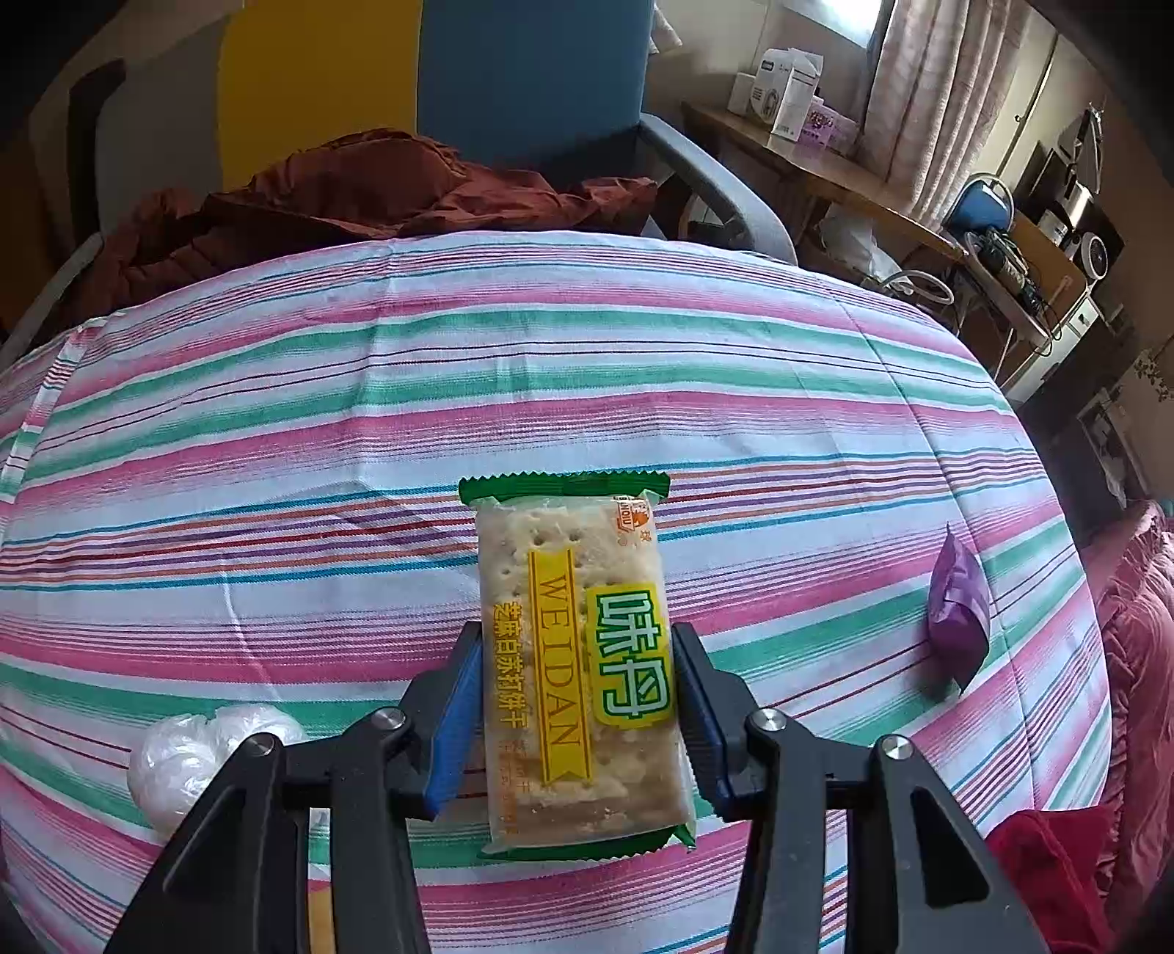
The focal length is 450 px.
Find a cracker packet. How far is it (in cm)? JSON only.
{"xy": [580, 661], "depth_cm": 10.2}
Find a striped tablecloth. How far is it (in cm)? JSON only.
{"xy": [514, 368], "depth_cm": 20.5}
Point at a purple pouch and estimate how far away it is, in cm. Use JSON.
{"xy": [958, 610], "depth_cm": 14.1}
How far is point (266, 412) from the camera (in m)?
0.176
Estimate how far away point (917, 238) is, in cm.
54.8
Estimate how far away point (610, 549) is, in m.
0.114
